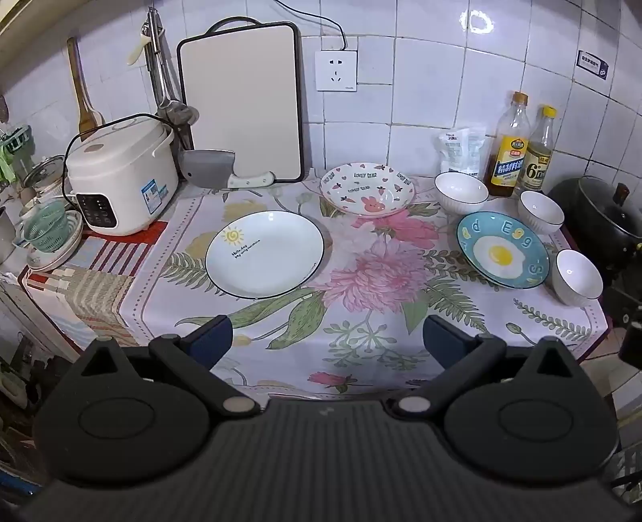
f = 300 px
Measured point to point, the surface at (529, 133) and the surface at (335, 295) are 57 cm apart.
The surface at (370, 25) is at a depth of 48 cm.
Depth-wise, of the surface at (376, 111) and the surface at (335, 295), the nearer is the surface at (335, 295).
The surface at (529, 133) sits 54 cm from the camera.
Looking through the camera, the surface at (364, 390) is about 50 cm away.
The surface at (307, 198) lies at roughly 65 cm from the camera.
